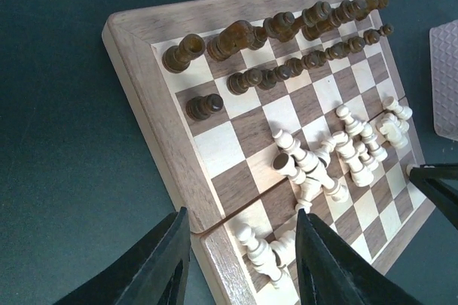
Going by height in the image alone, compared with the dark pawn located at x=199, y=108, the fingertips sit lower.
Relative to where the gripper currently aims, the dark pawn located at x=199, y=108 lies 27 millimeters to the left and 4 millimeters up.
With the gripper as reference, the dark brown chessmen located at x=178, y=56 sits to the left.
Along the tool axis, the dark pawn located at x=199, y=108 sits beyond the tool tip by 93 millimeters.
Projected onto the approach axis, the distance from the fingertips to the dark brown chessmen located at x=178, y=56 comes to 101 millimeters.
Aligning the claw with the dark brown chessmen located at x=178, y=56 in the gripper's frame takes 40 millimeters to the left and 33 millimeters up.
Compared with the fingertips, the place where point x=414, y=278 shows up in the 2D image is lower.
